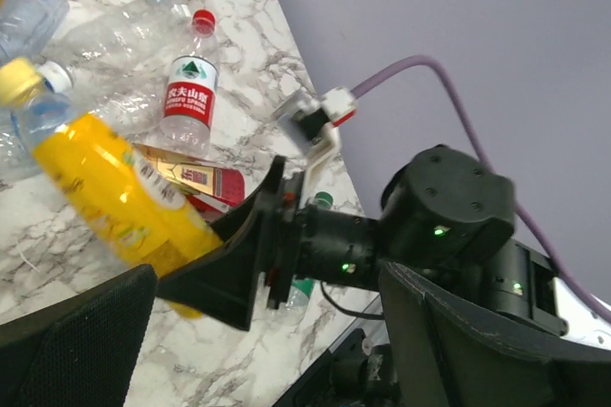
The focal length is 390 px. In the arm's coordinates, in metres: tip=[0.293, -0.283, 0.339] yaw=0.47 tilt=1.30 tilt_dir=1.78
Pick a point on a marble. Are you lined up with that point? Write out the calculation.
Marble: at (0, 253)
Where the gripper would land if lowered vertically: (45, 321)
Offset right in the picture ≈ -0.047 m
Offset up in the picture ≈ 0.060 m
Picture right, in the arm's axes = (cos(yaw), sin(yaw)) = (cos(0.47), sin(0.47)) = (0.892, 0.453)
Picture up, in the arm's axes = (-sin(yaw), cos(yaw)) = (-0.453, 0.892)
Move = offset right * picture right + offset up * picture up = -0.047 * (0.892, 0.453) + 0.060 * (-0.453, 0.892) = (-0.069, 0.032) m
Goal = tip + move = (0.293, -0.283) + (-0.069, 0.032) = (0.224, -0.251) m
Distance to move = sqrt((-0.069)^2 + 0.032^2) = 0.076 m
Lined up (within 0.02 m)? 0.076 >= 0.02, so no
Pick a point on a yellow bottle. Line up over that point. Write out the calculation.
Yellow bottle: at (139, 213)
Where the gripper would land if lowered vertically: (45, 321)
Offset right in the picture ≈ 0.005 m
Offset up in the picture ≈ 0.063 m
Picture right, in the arm's axes = (cos(yaw), sin(yaw)) = (cos(0.47), sin(0.47)) = (0.892, 0.453)
Picture up, in the arm's axes = (-sin(yaw), cos(yaw)) = (-0.453, 0.892)
Move = offset right * picture right + offset up * picture up = 0.005 * (0.892, 0.453) + 0.063 * (-0.453, 0.892) = (-0.024, 0.058) m
Goal = tip + move = (0.293, -0.283) + (-0.024, 0.058) = (0.269, -0.225) m
Distance to move = sqrt((-0.024)^2 + 0.058^2) = 0.063 m
Lined up to begin with (within 0.02 m)? 0.063 >= 0.02, so no
